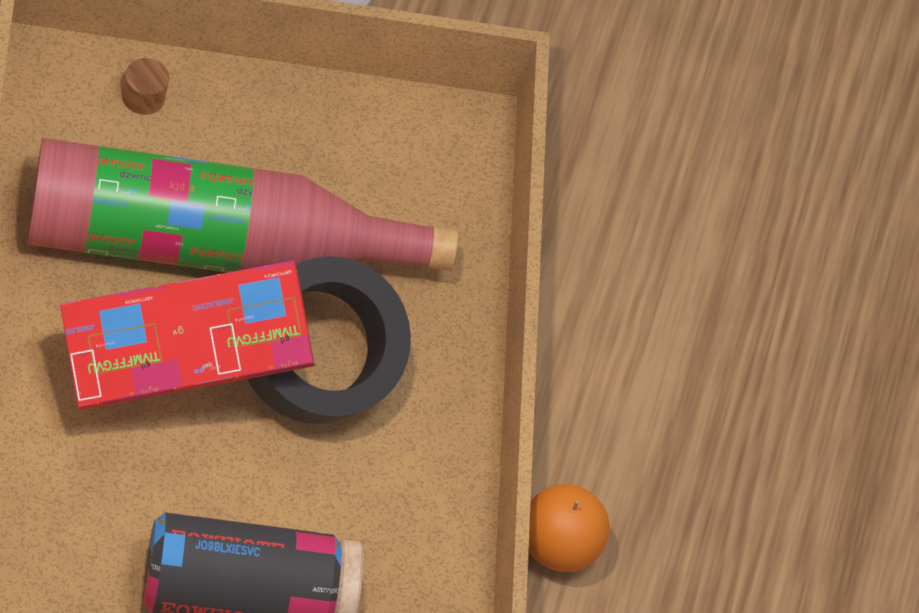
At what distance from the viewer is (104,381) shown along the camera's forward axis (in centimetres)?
257.4

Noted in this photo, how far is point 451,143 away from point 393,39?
8.9cm

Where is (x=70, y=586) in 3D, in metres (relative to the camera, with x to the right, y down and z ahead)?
(-0.263, 0.189, 2.557)

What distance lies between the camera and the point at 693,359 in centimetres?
275.0

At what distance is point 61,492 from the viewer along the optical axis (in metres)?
2.593

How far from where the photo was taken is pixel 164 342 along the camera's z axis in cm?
257.7

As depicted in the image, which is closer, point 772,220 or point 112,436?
point 112,436

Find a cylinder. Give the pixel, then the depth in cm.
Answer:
(145, 86), 274.8 cm

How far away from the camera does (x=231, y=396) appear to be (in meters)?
2.658

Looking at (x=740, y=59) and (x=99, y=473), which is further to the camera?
(x=740, y=59)

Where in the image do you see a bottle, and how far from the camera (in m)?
(209, 214), 2.649 m

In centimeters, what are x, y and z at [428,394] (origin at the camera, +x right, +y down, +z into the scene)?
(-2.2, 6.2, 268.9)

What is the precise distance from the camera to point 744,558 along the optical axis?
267.0 centimetres

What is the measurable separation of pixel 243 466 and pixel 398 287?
19.3cm

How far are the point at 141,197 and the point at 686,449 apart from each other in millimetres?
430

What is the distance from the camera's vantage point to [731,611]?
2646 millimetres

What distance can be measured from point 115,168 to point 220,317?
0.484 ft

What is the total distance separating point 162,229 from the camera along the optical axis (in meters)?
2.648
